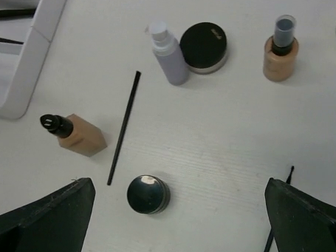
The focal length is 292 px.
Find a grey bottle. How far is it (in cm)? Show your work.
Position in the image: (167, 56)
Opposite edges: (156, 58), (180, 49)
Size in the image = √((180 − 156)² + (58 − 49)²) = 26 px
Real size ≈ 2.8 cm
Depth = focal length × real size / size in the image = 292 × 2.8 / 26 = 31.4 cm
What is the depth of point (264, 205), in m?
0.333
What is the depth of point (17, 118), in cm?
43.9
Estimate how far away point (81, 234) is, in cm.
13.4
